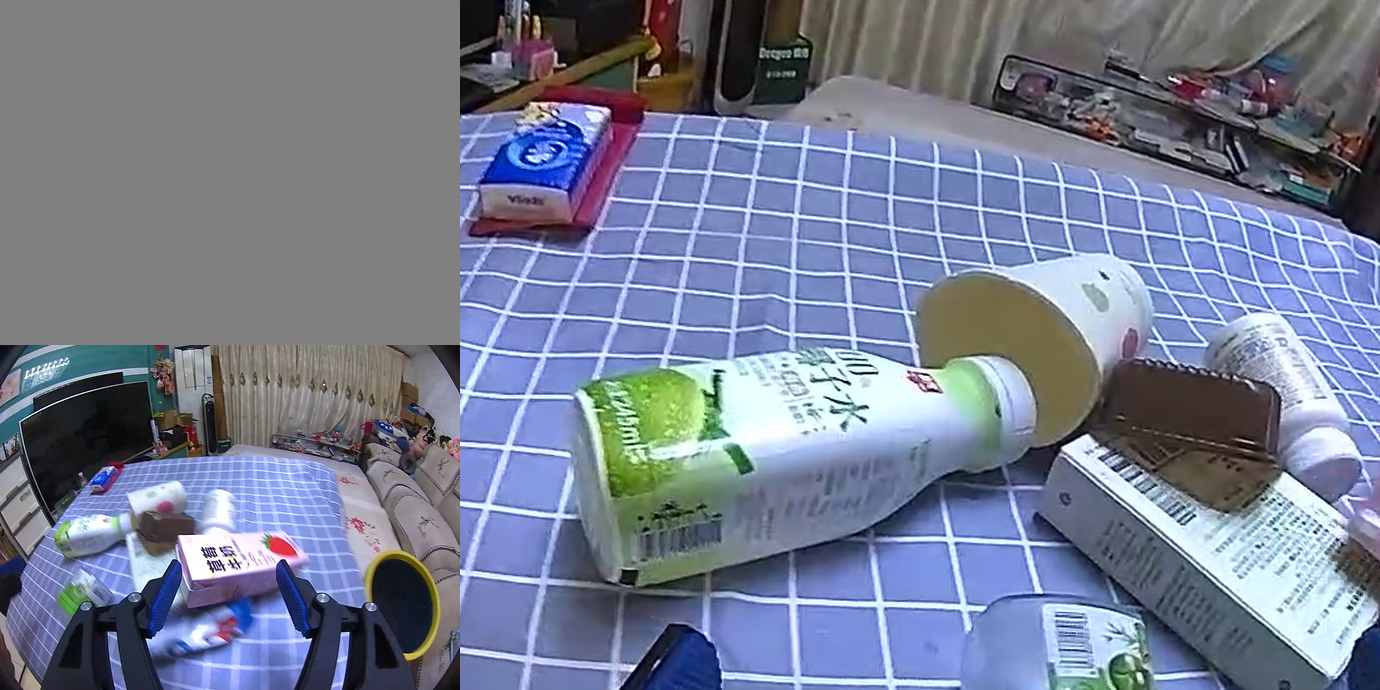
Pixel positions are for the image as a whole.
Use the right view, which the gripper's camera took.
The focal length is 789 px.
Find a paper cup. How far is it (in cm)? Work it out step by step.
Location: (1033, 333)
Opposite edges: (973, 268), (1107, 378)
Apparent size = √((1107 - 973)² + (378 - 268)²) = 173 px
Actual size ≈ 6.3 cm
Distance = focal length · actual size / apparent size = 789 · 6.3 / 173 = 28.7 cm
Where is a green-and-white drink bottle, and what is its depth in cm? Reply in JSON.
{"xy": [778, 461], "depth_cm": 20.3}
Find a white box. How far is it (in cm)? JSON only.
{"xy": [1211, 577], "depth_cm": 23.4}
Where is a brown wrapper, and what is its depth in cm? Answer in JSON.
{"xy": [1193, 430], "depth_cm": 25.4}
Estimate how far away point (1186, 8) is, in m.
2.559
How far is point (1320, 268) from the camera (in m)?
0.519
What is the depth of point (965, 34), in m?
2.615
